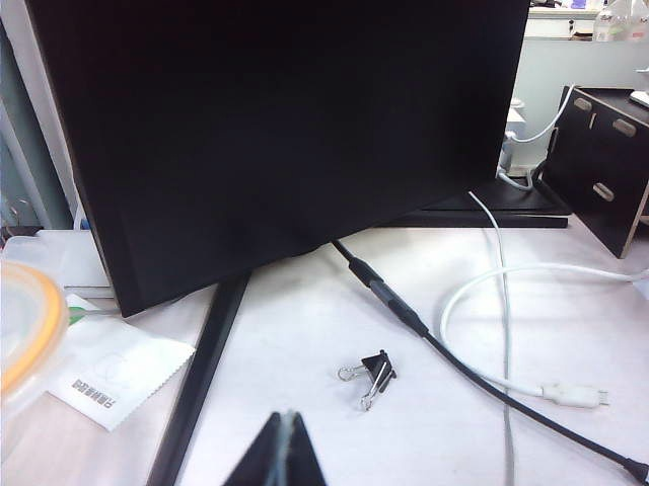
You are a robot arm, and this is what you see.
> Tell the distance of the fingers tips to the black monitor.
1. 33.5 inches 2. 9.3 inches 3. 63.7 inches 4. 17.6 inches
2. 9.3 inches
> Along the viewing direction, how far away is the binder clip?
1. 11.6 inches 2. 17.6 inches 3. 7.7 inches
1. 11.6 inches
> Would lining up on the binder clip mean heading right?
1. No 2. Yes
2. Yes
